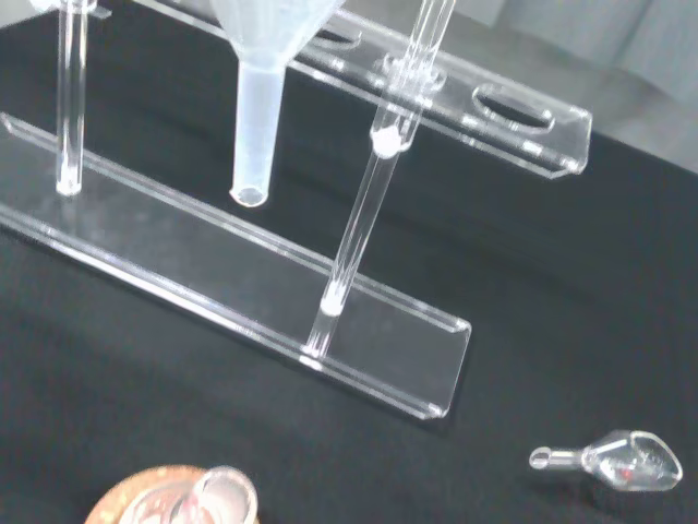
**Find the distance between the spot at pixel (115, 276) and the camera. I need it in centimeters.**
44.4 centimeters

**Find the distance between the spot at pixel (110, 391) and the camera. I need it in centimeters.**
37.8 centimeters

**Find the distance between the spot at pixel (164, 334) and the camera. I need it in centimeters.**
41.9 centimeters

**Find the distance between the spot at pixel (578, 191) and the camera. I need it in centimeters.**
73.5 centimeters

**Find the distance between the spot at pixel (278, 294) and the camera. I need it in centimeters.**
47.1 centimeters

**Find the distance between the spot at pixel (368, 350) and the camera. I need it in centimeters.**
45.4 centimeters

